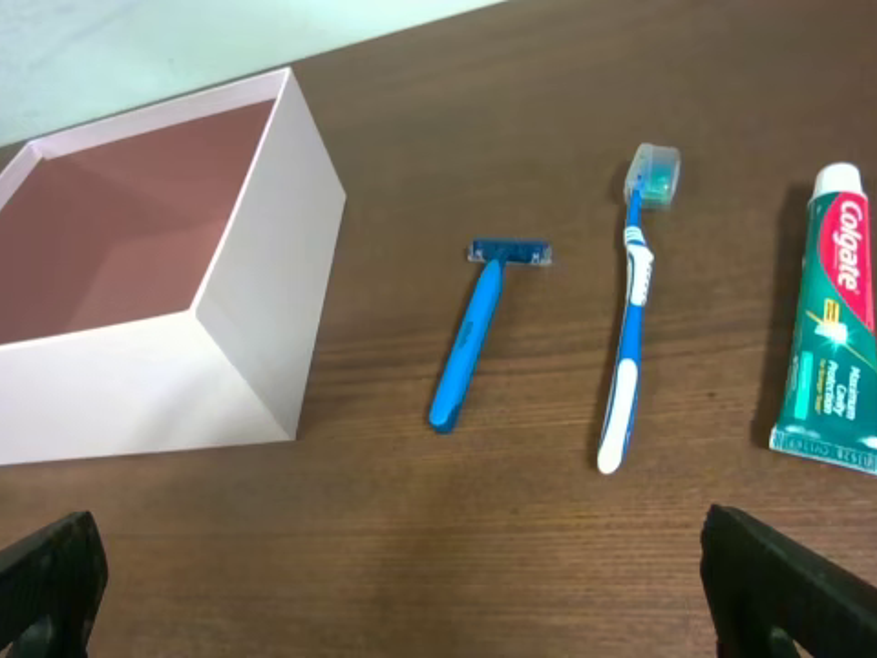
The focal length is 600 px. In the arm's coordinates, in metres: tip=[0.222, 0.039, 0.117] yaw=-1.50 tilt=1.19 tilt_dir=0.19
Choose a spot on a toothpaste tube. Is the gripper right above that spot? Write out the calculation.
Toothpaste tube: at (828, 428)
Going straight down, the gripper lands: below the picture
Error right in the picture ≈ 0.122 m
Error up in the picture ≈ 0.074 m
Picture right, in the arm's axes = (cos(yaw), sin(yaw)) = (cos(-1.50), sin(-1.50)) = (0.071, -0.997)
Picture up, in the arm's axes = (-sin(yaw), cos(yaw)) = (0.997, 0.071)
Move = error right × picture right + error up × picture up = 0.122 × (0.071, -0.997) + 0.074 × (0.997, 0.071) = (0.082, -0.116) m
Target = tip + move = (0.222, 0.039) + (0.082, -0.116) = (0.304, -0.077) m
Length of the move = √(0.082² + (-0.116)²) = 0.142 m
Lined up (within 0.02 m)? 0.142 ≥ 0.02, so no
